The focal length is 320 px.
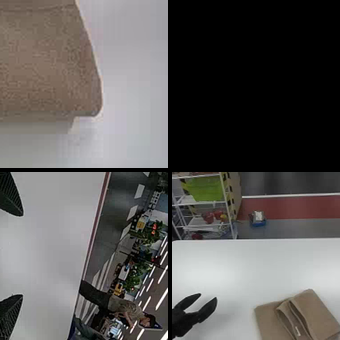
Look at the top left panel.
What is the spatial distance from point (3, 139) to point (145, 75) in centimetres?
24.7

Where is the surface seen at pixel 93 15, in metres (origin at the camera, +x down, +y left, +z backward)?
(-0.099, -0.013, -0.465)

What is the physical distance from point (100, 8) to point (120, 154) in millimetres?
226

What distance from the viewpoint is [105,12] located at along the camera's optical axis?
0.489 meters

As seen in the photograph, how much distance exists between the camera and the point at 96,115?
33.6cm

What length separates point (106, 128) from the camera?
1.211 feet

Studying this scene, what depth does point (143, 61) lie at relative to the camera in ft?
1.586

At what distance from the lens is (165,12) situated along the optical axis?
608 mm

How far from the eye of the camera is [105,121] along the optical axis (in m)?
0.374

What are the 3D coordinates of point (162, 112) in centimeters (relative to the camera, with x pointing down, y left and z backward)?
(3.6, -9.8, -44.7)

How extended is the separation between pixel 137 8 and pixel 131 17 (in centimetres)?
3.8

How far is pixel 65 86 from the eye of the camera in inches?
12.24

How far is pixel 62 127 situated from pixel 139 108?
127 mm

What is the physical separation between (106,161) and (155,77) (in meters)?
0.178

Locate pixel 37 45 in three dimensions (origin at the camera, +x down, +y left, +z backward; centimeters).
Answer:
(-3.9, 4.6, -31.6)

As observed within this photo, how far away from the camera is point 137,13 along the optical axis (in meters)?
0.545

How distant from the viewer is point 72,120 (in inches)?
13.54

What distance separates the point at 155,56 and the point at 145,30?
0.166 ft
